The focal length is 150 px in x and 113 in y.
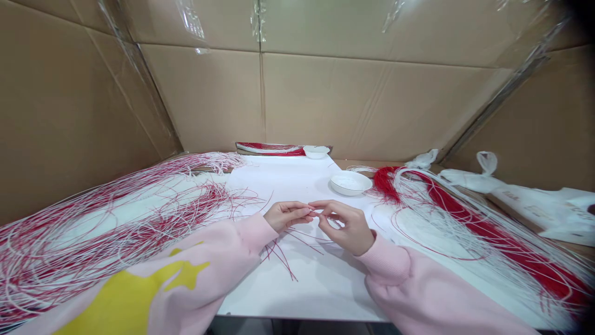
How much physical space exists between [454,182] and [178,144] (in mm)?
1064

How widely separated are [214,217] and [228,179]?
17.5 centimetres

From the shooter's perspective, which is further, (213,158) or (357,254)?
(213,158)

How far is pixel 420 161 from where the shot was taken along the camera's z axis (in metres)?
0.62

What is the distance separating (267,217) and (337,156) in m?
0.52

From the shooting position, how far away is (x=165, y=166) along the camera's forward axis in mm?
494

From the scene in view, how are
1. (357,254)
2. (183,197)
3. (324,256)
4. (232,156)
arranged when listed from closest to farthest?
(357,254)
(324,256)
(183,197)
(232,156)

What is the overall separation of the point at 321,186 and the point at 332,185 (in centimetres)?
3.3

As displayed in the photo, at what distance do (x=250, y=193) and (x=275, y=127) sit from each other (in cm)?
34.8

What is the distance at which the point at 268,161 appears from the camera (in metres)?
0.60

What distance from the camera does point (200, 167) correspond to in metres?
0.50

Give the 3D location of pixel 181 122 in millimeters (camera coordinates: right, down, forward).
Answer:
(-425, -228, 563)

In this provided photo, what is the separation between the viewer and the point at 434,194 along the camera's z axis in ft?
1.46

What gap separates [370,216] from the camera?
1.149 ft

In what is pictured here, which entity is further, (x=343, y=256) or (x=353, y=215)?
(x=343, y=256)

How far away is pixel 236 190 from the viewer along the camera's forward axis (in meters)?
0.41

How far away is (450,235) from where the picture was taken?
0.31 meters

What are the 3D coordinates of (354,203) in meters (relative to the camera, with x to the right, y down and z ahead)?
(0.168, 0.130, 0.391)

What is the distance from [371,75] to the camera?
45.7 cm

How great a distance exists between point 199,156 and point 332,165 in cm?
50.5

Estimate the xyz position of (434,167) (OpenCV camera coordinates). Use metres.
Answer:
(0.674, 0.004, 0.685)

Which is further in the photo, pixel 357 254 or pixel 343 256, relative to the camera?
pixel 343 256

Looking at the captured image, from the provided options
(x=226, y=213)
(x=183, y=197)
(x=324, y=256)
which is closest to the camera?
(x=324, y=256)
